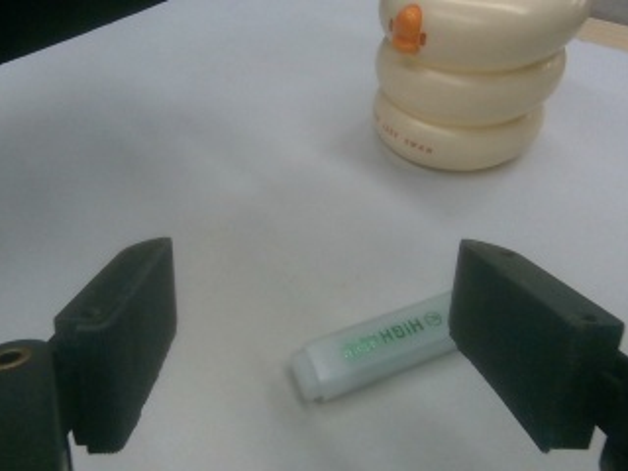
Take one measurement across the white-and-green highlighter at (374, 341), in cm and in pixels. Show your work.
Real size ≈ 2.4 cm
Edge pixels: (366, 321), (388, 376)
Size in pixels = √((388 − 366)² + (376 − 321)²) = 59 px
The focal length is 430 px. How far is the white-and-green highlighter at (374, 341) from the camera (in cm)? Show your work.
Distance from the camera = focal length × real size ÷ size in pixels = 430 × 2.4 ÷ 59 = 17.5 cm
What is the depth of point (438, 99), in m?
0.226
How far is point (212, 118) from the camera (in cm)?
33.1
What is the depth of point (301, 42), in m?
0.400
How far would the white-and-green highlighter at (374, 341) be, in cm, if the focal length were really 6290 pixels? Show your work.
Distance from the camera = focal length × real size ÷ size in pixels = 6290 × 2.4 ÷ 59 = 255.9 cm
